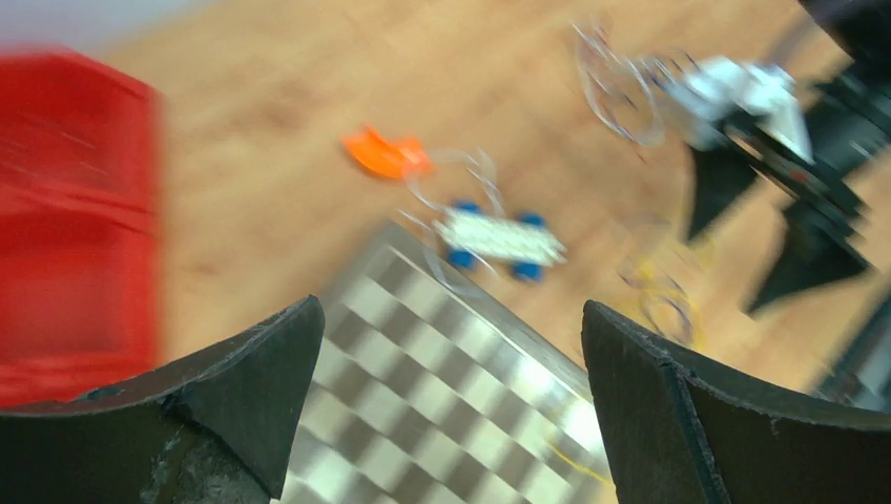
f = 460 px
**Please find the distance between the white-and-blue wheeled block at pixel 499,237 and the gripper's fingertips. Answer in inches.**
around 10.7 in

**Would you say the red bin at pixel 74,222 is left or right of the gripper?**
left

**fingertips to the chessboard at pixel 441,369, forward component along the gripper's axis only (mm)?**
around 84 mm

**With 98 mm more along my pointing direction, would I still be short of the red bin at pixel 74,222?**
yes

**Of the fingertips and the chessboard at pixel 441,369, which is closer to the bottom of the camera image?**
the chessboard at pixel 441,369

